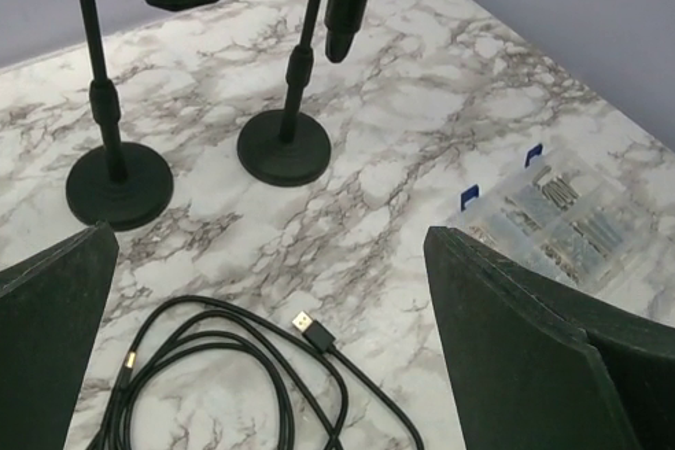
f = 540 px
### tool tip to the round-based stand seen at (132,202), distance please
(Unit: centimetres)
43.1

